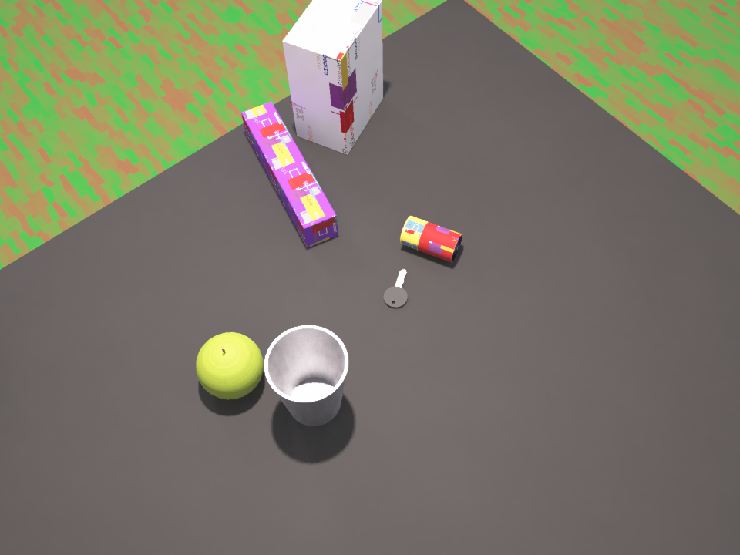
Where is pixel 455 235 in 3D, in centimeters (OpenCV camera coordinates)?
(9.2, -4.5, 88.1)

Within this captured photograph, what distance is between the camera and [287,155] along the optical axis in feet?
3.057

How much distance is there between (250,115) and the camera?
3.161ft

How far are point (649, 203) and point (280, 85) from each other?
1.326 meters

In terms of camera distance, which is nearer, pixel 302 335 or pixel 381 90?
pixel 302 335

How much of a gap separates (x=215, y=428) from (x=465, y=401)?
250mm

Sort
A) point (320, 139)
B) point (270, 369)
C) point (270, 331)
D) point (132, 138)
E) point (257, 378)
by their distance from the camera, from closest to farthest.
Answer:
point (270, 369), point (257, 378), point (270, 331), point (320, 139), point (132, 138)

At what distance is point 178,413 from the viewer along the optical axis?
82.0 centimetres

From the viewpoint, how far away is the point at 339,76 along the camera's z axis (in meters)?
0.869

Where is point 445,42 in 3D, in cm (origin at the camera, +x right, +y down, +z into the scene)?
(9.8, -30.8, 107.2)

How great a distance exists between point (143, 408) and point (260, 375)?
0.416ft

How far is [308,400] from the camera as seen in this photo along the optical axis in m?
0.725

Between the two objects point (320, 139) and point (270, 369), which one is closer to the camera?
point (270, 369)

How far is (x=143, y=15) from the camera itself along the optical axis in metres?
2.214

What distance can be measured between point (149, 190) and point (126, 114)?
46.09 inches

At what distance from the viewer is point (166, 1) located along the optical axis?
2.239 m

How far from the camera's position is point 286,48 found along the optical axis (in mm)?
872
